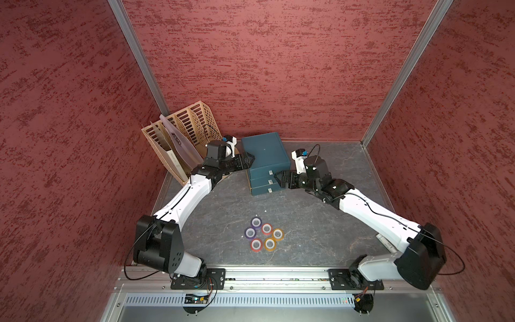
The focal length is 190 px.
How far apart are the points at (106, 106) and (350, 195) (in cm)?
86.9
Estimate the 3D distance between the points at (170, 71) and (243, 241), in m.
0.855
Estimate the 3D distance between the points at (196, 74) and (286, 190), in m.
0.723
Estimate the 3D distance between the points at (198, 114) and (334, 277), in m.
1.010
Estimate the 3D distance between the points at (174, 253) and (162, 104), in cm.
84.4
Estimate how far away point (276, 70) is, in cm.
91.2
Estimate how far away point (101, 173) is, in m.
0.677
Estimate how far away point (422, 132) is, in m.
0.825
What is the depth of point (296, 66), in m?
0.901
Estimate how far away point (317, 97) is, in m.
1.027
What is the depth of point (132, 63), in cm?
82.9
